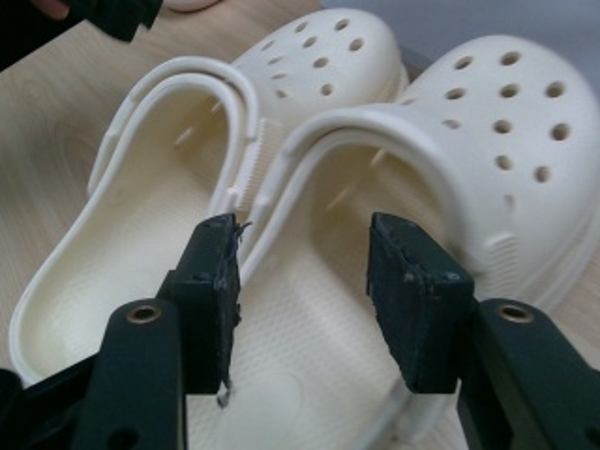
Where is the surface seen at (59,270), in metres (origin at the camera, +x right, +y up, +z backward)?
(-0.132, -0.025, -0.214)

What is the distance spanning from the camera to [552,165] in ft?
0.511

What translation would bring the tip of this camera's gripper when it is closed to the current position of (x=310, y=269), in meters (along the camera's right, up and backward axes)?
(0.004, -0.015, -0.090)

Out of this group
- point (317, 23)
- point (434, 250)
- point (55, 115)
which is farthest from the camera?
point (55, 115)

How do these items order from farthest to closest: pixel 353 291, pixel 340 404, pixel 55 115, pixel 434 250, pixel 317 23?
1. pixel 55 115
2. pixel 317 23
3. pixel 353 291
4. pixel 340 404
5. pixel 434 250

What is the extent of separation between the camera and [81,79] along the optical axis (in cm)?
36.7

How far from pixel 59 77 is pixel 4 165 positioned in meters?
0.109

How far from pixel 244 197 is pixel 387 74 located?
0.382 ft

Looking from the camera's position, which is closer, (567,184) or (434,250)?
(434,250)

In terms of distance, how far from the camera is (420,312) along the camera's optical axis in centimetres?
7.6

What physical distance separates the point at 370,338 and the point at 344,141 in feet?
0.329

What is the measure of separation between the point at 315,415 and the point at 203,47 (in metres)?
0.312

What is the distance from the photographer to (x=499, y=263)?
11.0 cm

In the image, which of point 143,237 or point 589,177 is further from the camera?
point 143,237

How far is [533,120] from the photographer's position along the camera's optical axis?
0.539ft

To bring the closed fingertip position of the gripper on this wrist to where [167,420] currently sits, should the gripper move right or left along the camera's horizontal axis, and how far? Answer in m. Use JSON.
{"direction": "left", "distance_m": 0.017}

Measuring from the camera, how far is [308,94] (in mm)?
199

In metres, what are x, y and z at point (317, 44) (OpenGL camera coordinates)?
(0.009, 0.096, -0.218)

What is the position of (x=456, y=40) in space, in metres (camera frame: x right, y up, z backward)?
(0.106, 0.125, -0.283)

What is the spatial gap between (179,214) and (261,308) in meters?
0.079

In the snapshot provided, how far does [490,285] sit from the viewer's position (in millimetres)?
112

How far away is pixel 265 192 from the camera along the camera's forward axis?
0.494 feet

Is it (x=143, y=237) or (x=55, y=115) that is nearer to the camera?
(x=143, y=237)

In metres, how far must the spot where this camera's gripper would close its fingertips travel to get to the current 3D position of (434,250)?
0.038

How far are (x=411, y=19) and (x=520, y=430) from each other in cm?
30.3

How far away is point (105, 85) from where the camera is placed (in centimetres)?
35.4

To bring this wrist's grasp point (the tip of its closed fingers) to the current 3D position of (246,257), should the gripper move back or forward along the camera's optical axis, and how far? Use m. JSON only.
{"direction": "forward", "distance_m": 0.042}
